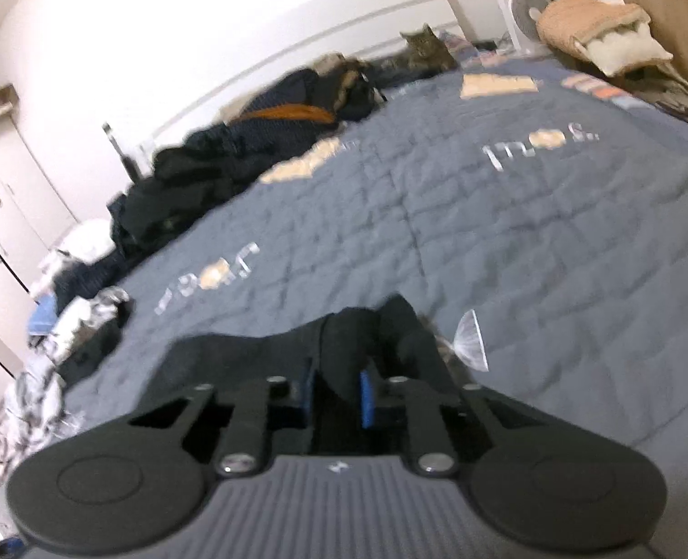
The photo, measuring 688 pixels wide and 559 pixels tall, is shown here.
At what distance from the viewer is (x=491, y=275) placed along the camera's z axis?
0.259 m

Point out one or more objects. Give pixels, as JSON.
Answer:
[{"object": "black garment", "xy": [250, 357]}]

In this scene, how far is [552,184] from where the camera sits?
0.307m

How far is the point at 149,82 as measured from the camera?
4.614 ft

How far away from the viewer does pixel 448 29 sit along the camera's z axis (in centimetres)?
120.1

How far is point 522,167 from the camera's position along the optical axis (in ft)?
1.157

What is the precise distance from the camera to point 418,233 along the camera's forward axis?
1.136 ft

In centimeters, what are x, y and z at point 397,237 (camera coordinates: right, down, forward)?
(5.7, -4.5, 35.7)

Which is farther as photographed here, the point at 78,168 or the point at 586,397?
the point at 78,168

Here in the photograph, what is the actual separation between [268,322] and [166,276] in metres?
0.355

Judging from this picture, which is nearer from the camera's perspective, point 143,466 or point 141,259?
point 143,466

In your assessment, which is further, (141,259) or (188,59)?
(188,59)

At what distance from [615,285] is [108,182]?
2494 mm

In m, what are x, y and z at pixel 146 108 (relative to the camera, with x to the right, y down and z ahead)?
(-1.117, -0.981, 1.500)

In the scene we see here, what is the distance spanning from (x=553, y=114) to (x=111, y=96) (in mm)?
2165

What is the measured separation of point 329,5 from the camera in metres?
1.180

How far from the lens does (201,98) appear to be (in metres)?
1.467

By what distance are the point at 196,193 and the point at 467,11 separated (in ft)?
4.991
